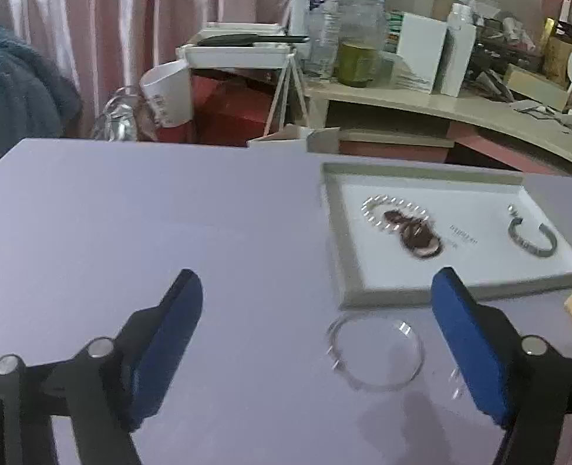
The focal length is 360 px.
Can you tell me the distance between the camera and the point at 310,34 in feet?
2.324

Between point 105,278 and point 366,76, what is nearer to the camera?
point 105,278

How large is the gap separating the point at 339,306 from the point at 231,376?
103 mm

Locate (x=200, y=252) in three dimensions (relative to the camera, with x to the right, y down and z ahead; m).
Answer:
(-0.078, 0.019, 0.324)

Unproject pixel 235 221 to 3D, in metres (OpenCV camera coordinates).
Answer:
(-0.050, -0.010, 0.359)

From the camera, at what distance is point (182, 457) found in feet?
0.609

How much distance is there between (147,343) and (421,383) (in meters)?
0.218

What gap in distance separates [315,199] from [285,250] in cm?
9.0

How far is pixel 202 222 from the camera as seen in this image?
35.4 cm

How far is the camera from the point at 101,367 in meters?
0.070

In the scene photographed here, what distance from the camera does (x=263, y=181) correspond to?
1.370 ft

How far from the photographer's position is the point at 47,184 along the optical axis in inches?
14.88

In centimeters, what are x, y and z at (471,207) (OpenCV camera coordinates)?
(22.9, -2.6, 40.4)

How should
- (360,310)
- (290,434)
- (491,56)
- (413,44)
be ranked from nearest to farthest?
1. (290,434)
2. (360,310)
3. (413,44)
4. (491,56)

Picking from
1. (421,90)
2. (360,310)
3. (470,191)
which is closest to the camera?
(360,310)

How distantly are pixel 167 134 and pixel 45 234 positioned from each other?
0.433 metres

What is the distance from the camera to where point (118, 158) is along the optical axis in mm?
433

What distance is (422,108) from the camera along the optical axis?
729mm

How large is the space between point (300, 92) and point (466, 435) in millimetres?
642

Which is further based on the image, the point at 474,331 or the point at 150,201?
the point at 150,201

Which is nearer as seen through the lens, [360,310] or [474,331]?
[474,331]

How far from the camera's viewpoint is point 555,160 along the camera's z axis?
2.308ft

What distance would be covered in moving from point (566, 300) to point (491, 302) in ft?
0.285
